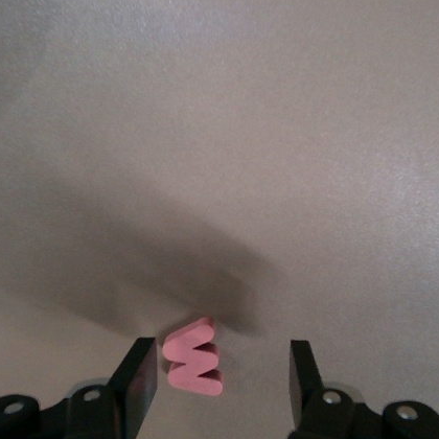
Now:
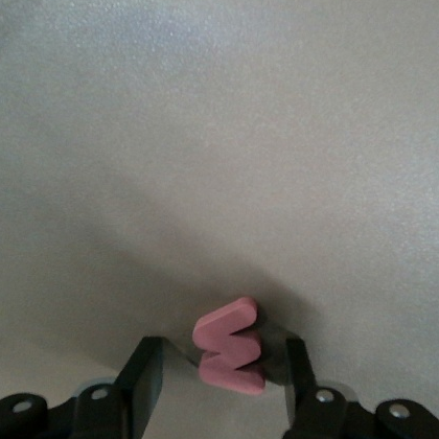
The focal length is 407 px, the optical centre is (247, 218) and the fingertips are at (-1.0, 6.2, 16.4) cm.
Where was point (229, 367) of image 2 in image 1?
[192, 374]
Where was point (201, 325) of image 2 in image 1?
[170, 340]
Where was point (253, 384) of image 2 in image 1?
[213, 387]
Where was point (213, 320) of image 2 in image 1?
[179, 336]
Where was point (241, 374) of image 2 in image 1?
[203, 380]
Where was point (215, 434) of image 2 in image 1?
[182, 428]
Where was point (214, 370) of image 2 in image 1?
[180, 377]
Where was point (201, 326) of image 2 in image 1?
[169, 341]
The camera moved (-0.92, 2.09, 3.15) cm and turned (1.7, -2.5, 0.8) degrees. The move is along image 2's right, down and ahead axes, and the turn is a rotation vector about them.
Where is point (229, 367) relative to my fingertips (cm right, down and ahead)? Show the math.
Same point in image 1: (192, 374)
Lens distortion: small
Corrected for the turn = (192, 374) rotated by (-1.7, 2.5, -0.8) degrees = (212, 388)
Disparity in y = 388 - 367 = 21 px
Pixels from centre = 388 - 218 = 170 px
Depth = (focal length * move down - pixels from centre * move ahead) / disparity = (407 * 2.09 - 170 * 3.15) / 21 = (850.63 - 535.5) / 21 = 315.13 / 21 = 15.0 cm
Right of the camera = (x - centre x) * depth / focal length = (229 - 247) * 15.0 / 407 = -0.7 cm
Down from the camera = (y - centre y) * depth / focal length = (367 - 218) * 15.0 / 407 = 5.5 cm
From the fingertips = (right, down, depth) - fingertips = (-0.7, 5.5, 15.0) - (-1.0, 6.2, 16.4) = (0.3, -0.7, -1.4) cm
Between the fingers? yes
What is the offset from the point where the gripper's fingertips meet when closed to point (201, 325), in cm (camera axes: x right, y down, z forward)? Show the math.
Same point in image 1: (170, 340)
Lens distortion: small
Corrected for the turn = (170, 340) rotated by (-1.7, 2.5, -0.8) degrees = (189, 353)
Disparity in y = 353 - 325 = 28 px
Pixels from centre = 353 - 218 = 135 px
Depth = (focal length * move down - pixels from centre * move ahead) / disparity = (407 * 2.09 - 135 * 3.15) / 28 = (850.63 - 425.25) / 28 = 425.38 / 28 = 15.2 cm
Right of the camera = (x - centre x) * depth / focal length = (201 - 247) * 15.2 / 407 = -1.7 cm
Down from the camera = (y - centre y) * depth / focal length = (325 - 218) * 15.2 / 407 = 4.0 cm
From the fingertips = (right, down, depth) - fingertips = (-1.7, 4.0, 15.2) - (-1.0, 6.2, 16.4) = (-0.7, -2.2, -1.2) cm
Between the fingers? no
